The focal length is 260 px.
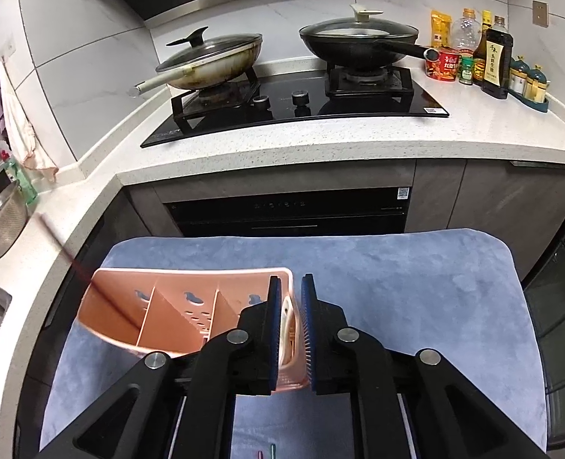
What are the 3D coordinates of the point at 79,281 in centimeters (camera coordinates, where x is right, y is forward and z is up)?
(-43.2, 43.7, -11.4)

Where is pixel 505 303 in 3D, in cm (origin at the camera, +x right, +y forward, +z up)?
(28.5, 24.2, -9.9)

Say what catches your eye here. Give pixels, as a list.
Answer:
- white spoon [287,326]
- chopstick [79,270]

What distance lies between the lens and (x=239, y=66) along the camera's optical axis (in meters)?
0.597

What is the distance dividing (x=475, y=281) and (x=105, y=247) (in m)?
0.716

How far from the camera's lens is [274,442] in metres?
0.206

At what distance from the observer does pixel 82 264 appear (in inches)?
17.69

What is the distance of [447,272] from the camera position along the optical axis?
29.7 centimetres

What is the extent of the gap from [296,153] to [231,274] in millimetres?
342

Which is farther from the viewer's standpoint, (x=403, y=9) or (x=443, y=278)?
(x=403, y=9)

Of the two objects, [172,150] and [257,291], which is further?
[172,150]

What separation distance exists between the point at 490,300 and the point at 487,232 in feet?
1.488

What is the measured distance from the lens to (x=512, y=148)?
380 mm

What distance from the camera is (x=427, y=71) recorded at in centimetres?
67.7

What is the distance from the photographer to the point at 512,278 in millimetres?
259

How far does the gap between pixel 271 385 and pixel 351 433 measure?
0.220 m

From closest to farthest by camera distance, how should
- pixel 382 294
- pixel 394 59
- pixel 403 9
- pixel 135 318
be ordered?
pixel 135 318 < pixel 382 294 < pixel 394 59 < pixel 403 9

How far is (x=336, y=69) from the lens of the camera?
0.649m
